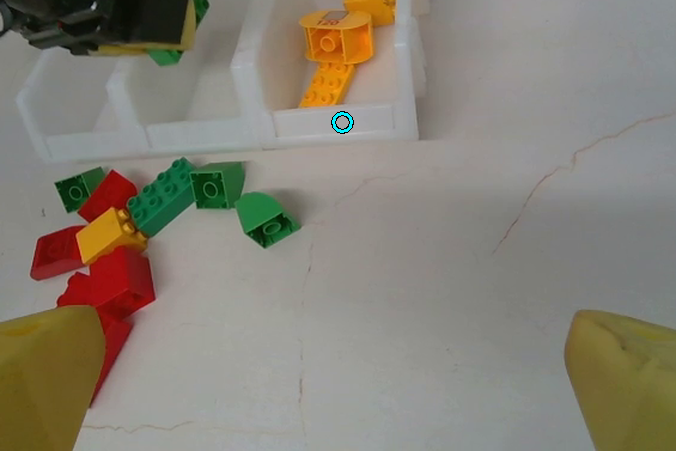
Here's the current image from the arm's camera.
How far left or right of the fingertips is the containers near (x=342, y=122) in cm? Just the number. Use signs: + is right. 0.7
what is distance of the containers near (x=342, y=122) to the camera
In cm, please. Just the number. 33.2
